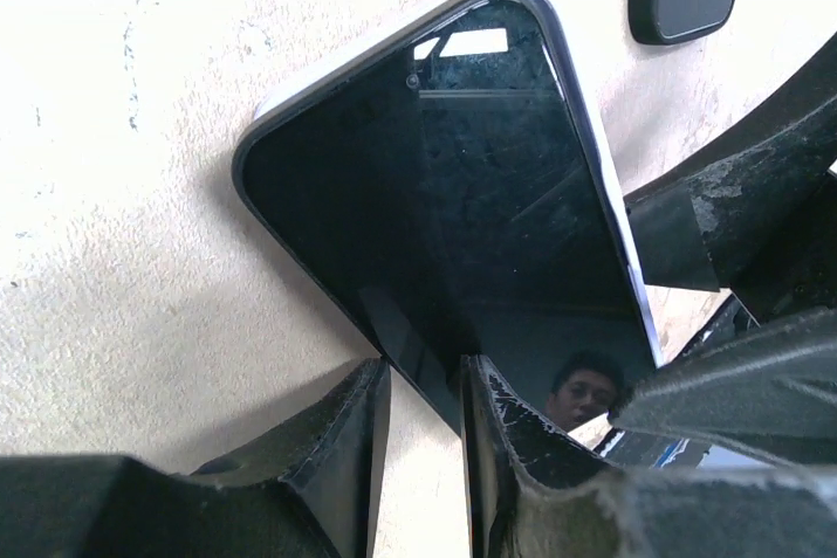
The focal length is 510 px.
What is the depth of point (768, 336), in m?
0.108
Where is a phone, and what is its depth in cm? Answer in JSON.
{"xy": [423, 169], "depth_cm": 10.8}
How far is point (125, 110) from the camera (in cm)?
9.8
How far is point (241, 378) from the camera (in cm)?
12.8
